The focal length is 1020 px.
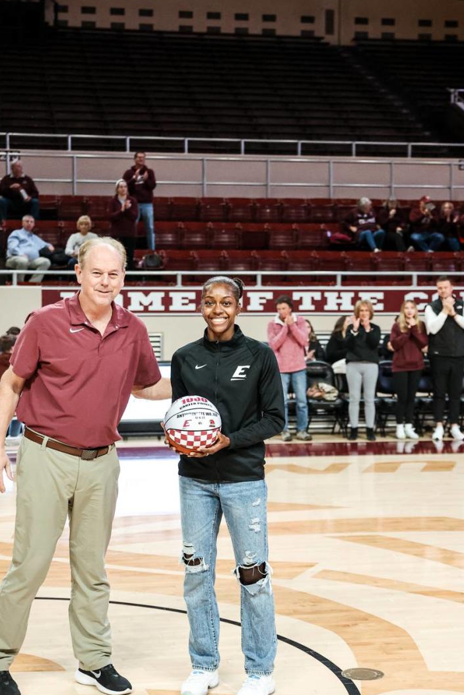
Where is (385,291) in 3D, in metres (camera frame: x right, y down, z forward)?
(2.33, -0.85, 15.50)

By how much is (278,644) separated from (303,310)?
35.3 ft

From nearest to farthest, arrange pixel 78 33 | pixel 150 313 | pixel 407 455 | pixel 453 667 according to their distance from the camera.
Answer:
pixel 453 667 → pixel 407 455 → pixel 150 313 → pixel 78 33

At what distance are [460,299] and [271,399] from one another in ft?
27.4

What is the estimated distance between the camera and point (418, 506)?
27.2 ft

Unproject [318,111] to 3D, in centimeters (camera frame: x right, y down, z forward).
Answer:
(198, -540, 2340)

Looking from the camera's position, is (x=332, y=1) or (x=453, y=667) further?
(x=332, y=1)

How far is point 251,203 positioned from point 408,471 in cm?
947

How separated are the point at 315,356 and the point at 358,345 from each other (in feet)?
5.60

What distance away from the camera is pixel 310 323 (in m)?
14.8

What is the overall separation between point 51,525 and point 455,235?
14.7 metres

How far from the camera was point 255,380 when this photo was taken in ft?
13.6

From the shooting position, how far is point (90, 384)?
13.6 ft

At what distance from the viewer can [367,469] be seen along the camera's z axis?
1027cm

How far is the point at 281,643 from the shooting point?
16.0 feet

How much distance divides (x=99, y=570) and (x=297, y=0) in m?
25.9

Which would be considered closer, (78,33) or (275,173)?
(275,173)

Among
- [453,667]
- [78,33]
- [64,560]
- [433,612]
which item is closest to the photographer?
[453,667]

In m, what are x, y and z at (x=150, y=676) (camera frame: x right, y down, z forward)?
(-0.36, 1.45, 4.45)

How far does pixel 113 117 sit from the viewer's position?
21991 millimetres

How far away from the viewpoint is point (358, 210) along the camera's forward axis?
57.4ft

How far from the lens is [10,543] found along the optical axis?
702 centimetres

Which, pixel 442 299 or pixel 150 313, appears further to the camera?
pixel 150 313
